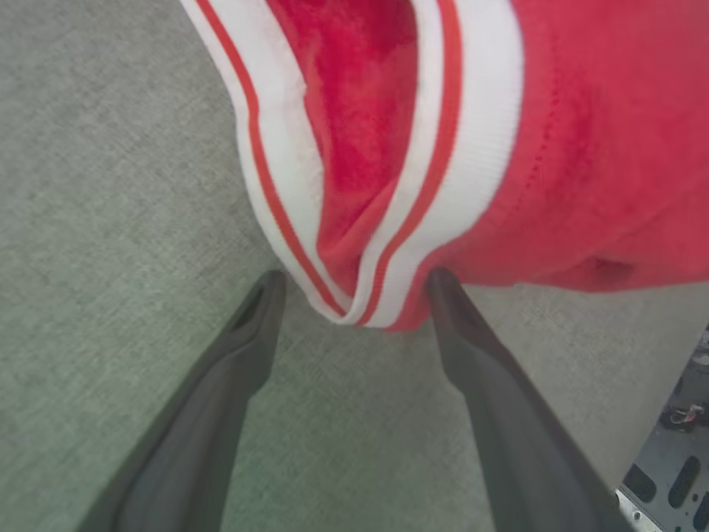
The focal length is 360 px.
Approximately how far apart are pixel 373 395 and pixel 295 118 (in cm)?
8.5

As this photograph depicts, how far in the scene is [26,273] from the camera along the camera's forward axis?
9.3 cm

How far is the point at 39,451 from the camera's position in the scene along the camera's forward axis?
91 mm

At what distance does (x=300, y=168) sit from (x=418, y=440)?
90 mm

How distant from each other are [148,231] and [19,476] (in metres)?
0.069

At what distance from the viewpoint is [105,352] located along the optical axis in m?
0.095

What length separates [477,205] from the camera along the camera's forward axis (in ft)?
0.229

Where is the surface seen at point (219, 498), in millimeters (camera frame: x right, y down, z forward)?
(-25, 43, 67)

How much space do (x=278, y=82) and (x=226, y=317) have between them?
0.070 meters

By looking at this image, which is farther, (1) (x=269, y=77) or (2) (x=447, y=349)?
(1) (x=269, y=77)

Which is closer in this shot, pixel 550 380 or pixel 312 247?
pixel 312 247

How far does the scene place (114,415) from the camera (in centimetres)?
9.5

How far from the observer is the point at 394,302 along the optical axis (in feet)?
0.328

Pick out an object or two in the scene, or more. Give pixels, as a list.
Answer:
- garment (601, 147)

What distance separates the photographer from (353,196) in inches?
3.78

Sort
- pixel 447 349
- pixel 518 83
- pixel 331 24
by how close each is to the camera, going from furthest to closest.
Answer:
1. pixel 331 24
2. pixel 447 349
3. pixel 518 83

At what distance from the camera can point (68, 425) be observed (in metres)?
0.092

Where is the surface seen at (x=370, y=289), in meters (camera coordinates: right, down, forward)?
(0.004, 0.006, 0.095)
